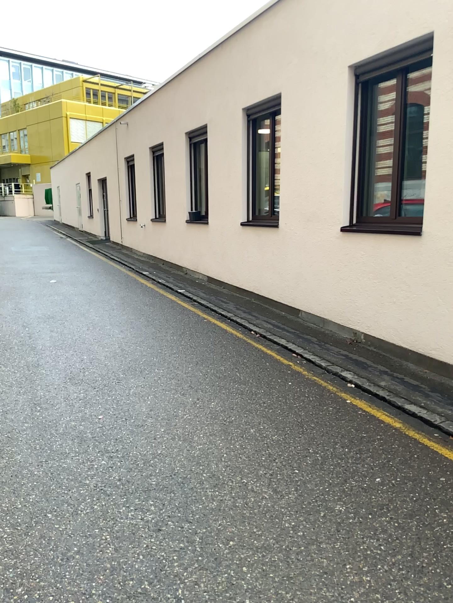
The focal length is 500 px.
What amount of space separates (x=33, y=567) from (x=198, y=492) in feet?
2.89

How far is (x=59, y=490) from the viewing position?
266cm

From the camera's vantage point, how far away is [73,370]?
4.48 metres

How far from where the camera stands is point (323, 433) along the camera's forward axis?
345 centimetres

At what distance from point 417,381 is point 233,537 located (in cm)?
267

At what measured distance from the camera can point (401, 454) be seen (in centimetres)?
318

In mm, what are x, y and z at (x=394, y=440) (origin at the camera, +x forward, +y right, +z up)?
(3381, 1137, -984)

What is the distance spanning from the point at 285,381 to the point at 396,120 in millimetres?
2651

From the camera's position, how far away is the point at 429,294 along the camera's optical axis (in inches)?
180

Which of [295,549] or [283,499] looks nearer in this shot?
[295,549]

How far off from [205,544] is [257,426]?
130cm

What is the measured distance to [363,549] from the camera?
7.55 ft

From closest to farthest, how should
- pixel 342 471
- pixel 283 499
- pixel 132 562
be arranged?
1. pixel 132 562
2. pixel 283 499
3. pixel 342 471

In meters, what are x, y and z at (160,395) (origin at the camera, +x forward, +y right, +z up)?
(4.00, -0.52, -0.81)

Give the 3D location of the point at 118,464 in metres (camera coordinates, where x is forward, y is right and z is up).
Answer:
(2.94, -0.63, -0.99)

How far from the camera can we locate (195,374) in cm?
455

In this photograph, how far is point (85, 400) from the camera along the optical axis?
3.83m

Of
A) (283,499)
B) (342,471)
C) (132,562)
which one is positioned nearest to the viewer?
(132,562)

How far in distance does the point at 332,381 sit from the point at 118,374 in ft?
6.27

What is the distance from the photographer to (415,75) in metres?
4.50

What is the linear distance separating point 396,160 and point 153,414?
10.5 ft

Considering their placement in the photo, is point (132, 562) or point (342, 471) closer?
point (132, 562)
